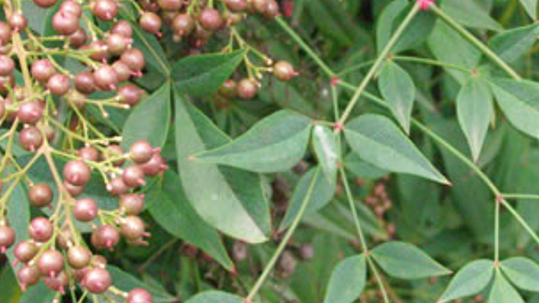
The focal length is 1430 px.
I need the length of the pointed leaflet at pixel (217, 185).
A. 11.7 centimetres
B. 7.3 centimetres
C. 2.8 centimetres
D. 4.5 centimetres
D
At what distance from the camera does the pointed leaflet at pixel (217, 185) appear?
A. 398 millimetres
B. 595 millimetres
A
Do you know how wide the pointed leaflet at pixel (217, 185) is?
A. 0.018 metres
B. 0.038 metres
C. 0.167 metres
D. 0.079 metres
A
